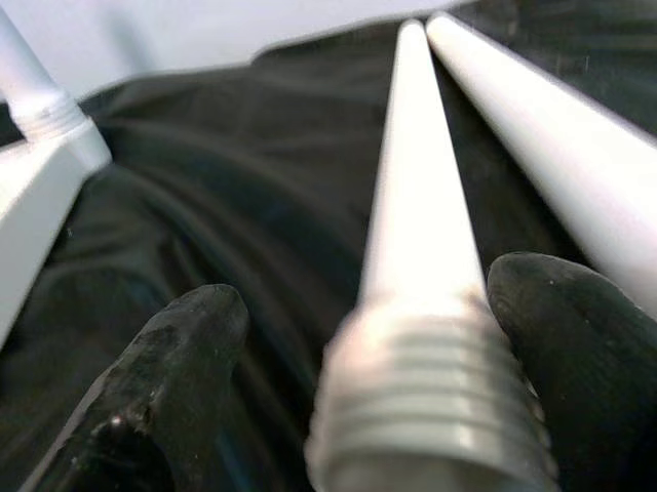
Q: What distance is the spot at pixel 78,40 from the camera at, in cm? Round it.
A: 47
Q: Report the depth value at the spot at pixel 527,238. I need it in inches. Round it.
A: 7
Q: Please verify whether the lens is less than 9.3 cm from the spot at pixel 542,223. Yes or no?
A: no
